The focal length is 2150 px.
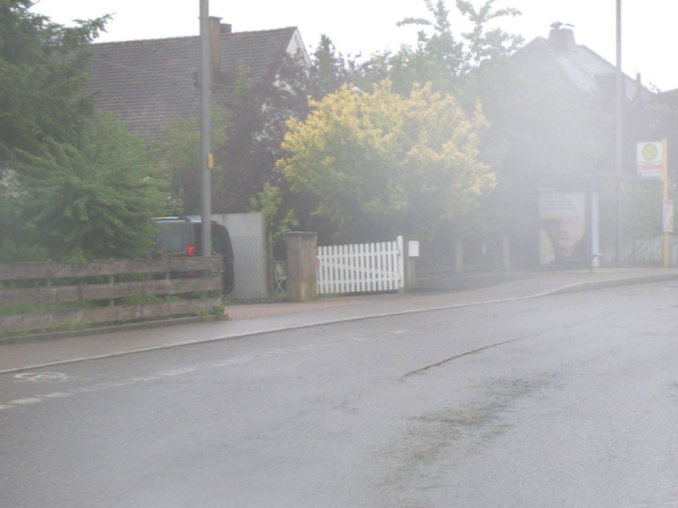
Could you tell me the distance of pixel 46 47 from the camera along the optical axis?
101 ft

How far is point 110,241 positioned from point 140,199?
0.79 metres

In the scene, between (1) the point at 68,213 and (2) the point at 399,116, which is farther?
(2) the point at 399,116

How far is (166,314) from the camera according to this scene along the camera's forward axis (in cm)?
2904

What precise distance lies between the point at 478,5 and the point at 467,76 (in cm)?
163

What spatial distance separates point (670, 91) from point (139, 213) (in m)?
36.6

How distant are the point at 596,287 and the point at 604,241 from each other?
235 inches

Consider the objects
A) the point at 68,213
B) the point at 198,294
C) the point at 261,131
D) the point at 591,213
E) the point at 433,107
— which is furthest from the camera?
the point at 261,131

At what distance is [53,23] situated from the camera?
1199 inches

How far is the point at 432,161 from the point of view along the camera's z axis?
44.3 metres

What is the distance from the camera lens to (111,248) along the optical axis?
28858mm

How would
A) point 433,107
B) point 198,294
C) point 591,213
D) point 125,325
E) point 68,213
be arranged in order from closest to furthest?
point 125,325 → point 68,213 → point 198,294 → point 433,107 → point 591,213

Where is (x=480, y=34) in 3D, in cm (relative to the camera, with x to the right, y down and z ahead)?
(333, -511, 5043)

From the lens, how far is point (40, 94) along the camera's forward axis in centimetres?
3030

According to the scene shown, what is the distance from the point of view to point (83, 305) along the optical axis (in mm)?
26673

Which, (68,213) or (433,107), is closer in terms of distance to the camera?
(68,213)

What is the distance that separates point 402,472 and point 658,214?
4652 cm

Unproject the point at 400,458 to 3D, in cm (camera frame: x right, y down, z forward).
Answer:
(40, 132, 1401)

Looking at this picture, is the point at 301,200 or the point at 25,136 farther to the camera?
the point at 301,200

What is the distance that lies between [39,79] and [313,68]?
1116 inches

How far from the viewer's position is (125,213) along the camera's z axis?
28.6m

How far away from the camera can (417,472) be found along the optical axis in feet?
42.9

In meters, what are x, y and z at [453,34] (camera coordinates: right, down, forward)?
(2.68, -5.12, 50.46)
